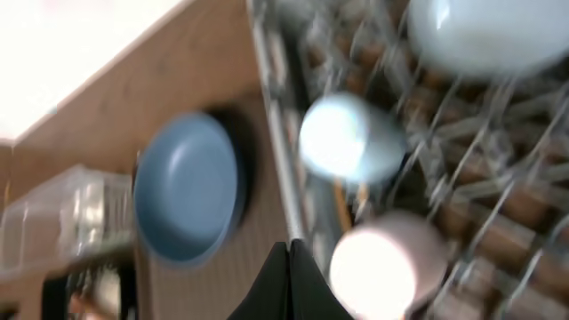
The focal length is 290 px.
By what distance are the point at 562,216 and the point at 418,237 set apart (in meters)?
0.109

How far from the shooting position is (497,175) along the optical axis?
23.2 cm

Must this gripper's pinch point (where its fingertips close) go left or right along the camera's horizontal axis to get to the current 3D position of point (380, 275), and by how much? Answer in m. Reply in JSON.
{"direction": "right", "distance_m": 0.063}

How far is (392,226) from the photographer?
0.205 meters

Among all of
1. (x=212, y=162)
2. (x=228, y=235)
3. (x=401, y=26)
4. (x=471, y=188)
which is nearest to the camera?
(x=471, y=188)

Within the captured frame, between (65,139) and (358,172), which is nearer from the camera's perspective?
(358,172)

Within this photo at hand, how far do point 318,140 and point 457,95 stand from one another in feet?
0.475

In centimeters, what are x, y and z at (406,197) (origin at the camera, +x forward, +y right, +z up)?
(27.1, 11.8, -3.7)

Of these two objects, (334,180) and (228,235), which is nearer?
(334,180)

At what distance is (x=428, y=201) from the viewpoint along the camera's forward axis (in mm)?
260

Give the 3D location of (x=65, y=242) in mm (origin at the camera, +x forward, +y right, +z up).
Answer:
(551, -417, -161)

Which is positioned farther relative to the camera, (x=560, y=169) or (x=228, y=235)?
(x=228, y=235)

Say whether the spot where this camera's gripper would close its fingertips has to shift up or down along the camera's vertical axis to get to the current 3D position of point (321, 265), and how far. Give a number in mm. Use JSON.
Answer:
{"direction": "down", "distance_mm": 53}

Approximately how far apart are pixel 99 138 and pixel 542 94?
71.7 cm

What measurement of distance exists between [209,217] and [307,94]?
220mm

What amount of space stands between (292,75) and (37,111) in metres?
0.805

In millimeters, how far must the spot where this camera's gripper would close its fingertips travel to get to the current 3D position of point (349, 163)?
132

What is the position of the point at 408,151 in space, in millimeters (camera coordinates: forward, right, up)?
(271, 119, 7)

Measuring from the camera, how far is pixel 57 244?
2.054ft

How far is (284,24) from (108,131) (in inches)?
18.23

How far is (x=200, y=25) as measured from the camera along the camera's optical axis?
19.35 inches

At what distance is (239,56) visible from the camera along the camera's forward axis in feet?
1.416

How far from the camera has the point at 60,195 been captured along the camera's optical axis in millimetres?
546

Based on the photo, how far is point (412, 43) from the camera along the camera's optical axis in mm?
286

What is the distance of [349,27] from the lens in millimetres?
328

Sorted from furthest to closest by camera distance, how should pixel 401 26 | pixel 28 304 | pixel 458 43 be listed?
pixel 28 304 > pixel 401 26 > pixel 458 43

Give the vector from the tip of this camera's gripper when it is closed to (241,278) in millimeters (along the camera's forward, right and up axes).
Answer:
(272, -51, -118)
